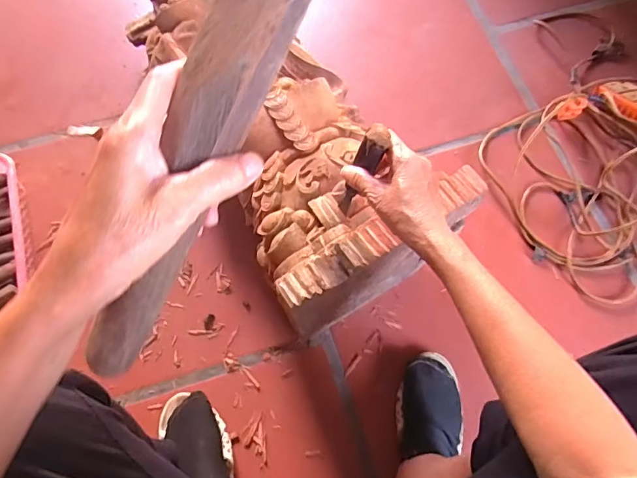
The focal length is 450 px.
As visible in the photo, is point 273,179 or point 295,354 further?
point 295,354

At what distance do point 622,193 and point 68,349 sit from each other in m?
0.86

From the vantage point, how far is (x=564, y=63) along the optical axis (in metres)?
0.88

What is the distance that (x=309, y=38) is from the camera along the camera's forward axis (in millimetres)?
890

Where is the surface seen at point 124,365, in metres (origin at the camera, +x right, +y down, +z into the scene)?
(-0.125, 0.081, 0.291)

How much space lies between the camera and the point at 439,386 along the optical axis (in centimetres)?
65.3

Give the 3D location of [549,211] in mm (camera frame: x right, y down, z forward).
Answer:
(402, -47, 791)

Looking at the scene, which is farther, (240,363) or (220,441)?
(240,363)

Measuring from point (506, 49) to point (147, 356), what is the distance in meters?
0.88

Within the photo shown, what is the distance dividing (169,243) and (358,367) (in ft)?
1.69

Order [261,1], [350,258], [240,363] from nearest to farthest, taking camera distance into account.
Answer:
1. [261,1]
2. [350,258]
3. [240,363]

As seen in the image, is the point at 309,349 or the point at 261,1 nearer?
the point at 261,1

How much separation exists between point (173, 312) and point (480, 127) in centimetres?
65.3

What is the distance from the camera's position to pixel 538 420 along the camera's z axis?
311 mm

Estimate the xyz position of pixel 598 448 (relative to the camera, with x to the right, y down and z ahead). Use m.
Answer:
(0.173, 0.130, 0.281)

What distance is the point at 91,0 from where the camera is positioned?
1.00 m

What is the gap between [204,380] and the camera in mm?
699

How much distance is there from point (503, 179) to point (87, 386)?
0.70 metres

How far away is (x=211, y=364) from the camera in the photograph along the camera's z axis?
710mm

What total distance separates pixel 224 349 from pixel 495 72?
2.403ft

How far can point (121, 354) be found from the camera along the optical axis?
0.29 metres

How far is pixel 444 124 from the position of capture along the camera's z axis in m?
0.88

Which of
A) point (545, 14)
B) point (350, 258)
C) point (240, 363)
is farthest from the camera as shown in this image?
point (545, 14)
